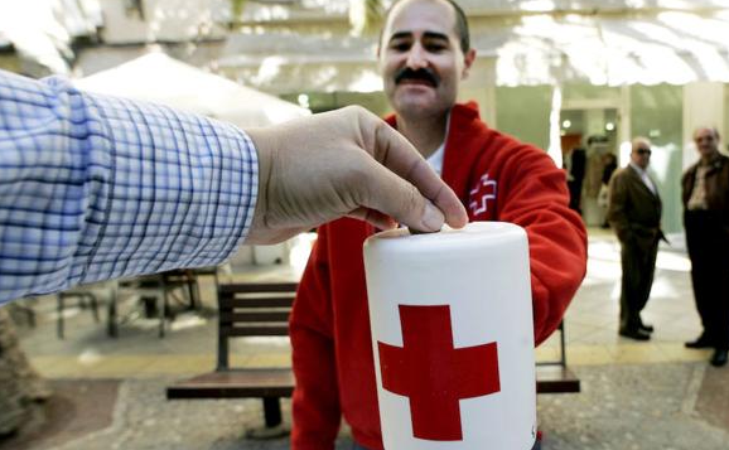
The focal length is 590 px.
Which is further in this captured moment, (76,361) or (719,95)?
(719,95)

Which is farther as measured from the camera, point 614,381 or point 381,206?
point 614,381

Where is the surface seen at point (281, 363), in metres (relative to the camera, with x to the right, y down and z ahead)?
(-0.66, 1.11, 4.73)

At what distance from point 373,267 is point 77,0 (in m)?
10.8

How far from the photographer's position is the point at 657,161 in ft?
34.1

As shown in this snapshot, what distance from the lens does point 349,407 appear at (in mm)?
1495

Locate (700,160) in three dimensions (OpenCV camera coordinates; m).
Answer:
(2.76, -0.53, 4.86)

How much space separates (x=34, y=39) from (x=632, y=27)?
9.41 meters

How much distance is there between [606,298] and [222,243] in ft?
21.2

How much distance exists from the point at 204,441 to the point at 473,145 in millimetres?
2948

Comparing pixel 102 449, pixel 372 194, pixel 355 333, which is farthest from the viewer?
pixel 102 449

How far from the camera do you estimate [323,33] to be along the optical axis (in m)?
9.49

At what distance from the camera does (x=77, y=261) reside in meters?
0.71

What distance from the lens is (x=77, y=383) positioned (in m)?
4.70

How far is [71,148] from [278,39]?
9112mm

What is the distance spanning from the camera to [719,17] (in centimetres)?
876

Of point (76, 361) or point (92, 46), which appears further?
point (92, 46)

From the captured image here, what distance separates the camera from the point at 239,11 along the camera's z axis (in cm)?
792

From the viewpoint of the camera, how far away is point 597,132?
10.7 meters

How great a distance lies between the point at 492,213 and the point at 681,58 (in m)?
8.07

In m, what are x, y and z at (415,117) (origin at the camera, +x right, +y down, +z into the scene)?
(0.14, -0.29, 1.59)

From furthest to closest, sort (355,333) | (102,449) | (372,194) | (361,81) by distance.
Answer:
(361,81) → (102,449) → (355,333) → (372,194)

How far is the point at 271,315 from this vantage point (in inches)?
158
